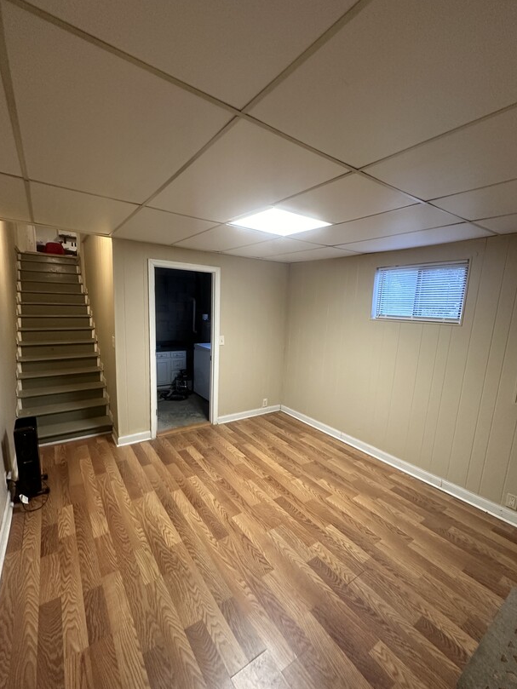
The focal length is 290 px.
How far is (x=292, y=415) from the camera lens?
15.0 ft

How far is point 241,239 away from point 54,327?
11.1ft

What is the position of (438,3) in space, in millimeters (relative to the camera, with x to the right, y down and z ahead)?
(368, -695, 628)

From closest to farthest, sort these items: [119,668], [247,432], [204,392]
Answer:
[119,668], [247,432], [204,392]

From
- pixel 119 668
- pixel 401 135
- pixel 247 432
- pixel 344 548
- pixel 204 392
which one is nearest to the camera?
pixel 401 135

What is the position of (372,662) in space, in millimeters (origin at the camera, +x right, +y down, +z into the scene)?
(561, 1564, 1403)

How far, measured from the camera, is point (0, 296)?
8.86 ft

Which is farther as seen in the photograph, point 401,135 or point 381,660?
point 381,660

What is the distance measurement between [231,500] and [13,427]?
237cm

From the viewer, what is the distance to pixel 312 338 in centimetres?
416

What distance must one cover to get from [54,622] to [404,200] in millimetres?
2971

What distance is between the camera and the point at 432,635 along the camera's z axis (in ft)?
5.05

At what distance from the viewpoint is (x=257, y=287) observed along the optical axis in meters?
4.23

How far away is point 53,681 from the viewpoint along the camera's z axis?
1.25 meters

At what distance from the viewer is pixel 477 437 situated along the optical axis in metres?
2.60

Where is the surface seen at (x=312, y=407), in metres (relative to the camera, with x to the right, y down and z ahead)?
(0.77, 0.92, 4.22)

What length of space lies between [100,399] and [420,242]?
13.6ft

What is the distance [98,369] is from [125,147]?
3621mm

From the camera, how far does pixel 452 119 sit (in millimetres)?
985

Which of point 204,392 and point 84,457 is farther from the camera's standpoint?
point 204,392

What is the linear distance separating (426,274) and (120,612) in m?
3.51

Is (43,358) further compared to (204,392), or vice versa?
(204,392)

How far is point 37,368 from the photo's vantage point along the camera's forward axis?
3901 mm
